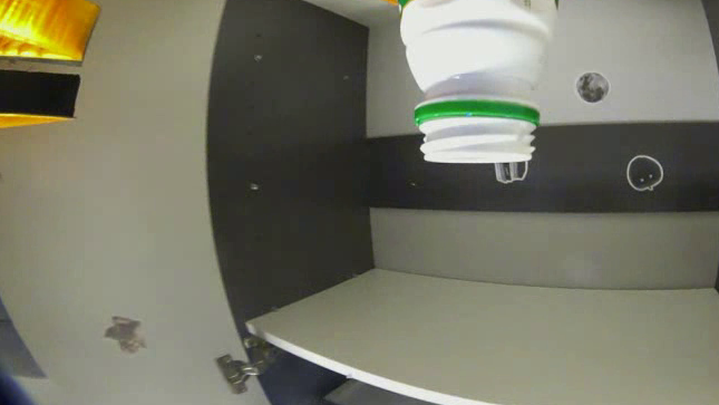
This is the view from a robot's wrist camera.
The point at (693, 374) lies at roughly 6.0 inches from the camera.
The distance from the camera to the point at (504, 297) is 15.7 inches.
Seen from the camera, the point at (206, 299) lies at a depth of 13.2 inches.
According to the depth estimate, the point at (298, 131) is 17.4 inches from the camera.
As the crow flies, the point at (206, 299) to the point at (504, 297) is 13.4 inches.
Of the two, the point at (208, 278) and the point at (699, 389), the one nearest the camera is the point at (699, 389).
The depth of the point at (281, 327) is 14.8 inches.
